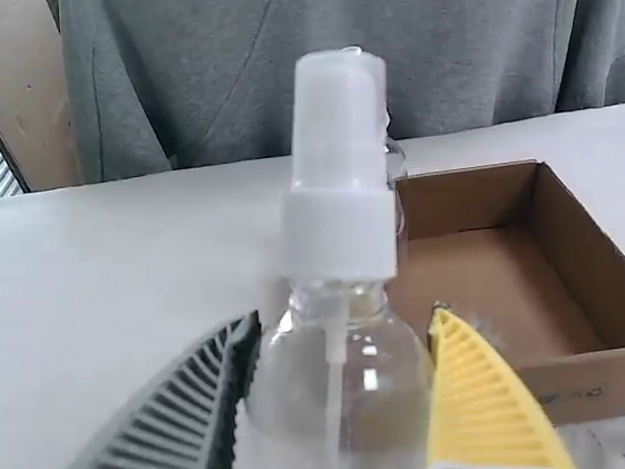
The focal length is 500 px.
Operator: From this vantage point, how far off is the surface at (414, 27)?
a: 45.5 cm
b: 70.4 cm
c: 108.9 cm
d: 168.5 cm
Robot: a
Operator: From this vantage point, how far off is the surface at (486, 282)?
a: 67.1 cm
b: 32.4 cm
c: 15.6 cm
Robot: b
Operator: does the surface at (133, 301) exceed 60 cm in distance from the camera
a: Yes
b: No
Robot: b
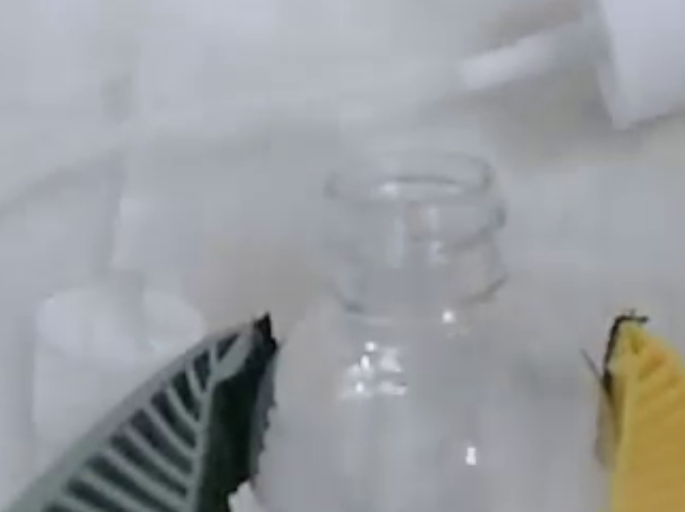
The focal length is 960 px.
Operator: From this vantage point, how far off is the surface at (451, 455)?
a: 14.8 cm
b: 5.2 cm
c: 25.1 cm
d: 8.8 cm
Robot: a
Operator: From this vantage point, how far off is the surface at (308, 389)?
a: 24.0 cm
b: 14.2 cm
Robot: b
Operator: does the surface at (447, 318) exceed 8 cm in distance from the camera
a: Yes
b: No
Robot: a
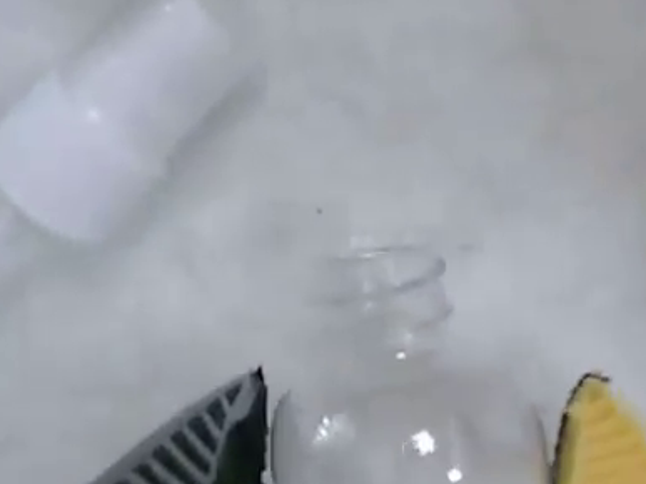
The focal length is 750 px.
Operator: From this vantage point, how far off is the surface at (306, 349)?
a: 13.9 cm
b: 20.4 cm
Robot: a
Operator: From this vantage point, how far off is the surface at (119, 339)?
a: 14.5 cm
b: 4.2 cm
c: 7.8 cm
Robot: a
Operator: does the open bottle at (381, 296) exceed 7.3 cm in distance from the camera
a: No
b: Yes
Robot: b
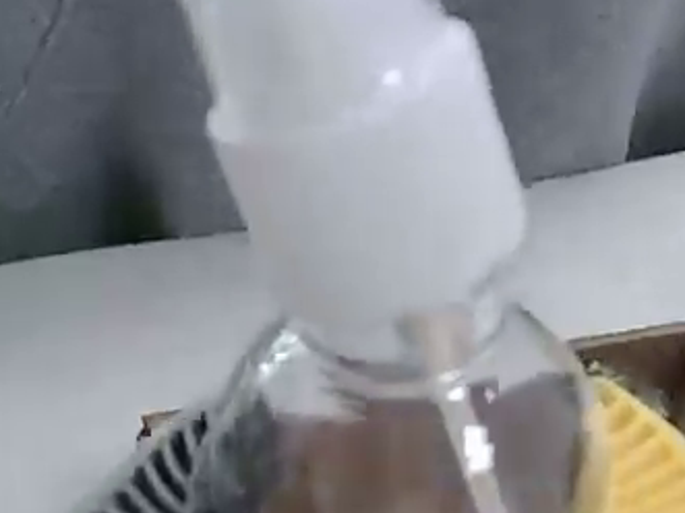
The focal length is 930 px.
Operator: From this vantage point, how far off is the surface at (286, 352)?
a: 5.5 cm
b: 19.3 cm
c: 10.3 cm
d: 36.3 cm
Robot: c
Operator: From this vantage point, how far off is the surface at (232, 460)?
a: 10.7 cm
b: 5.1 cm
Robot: a
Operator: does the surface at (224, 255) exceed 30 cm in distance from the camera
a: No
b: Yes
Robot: b
